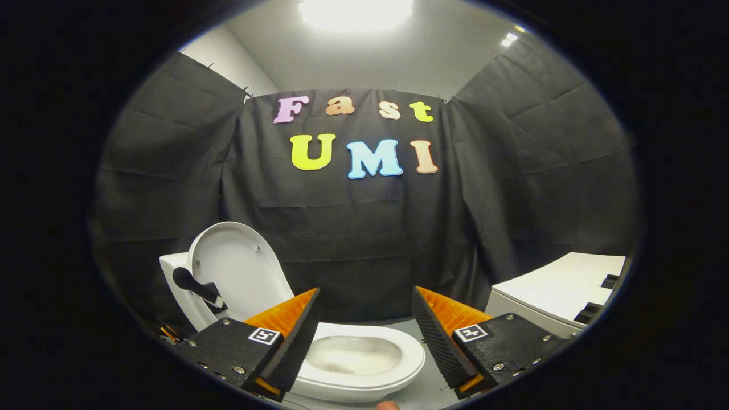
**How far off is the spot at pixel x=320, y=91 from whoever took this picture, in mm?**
1325 mm

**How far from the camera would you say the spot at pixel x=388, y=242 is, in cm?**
119.4 cm

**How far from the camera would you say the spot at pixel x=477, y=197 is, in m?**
1.052 m

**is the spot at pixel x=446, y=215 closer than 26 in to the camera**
no

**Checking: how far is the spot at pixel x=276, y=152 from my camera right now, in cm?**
113.1 cm

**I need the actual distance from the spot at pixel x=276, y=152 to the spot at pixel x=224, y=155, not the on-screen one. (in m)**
0.411 m

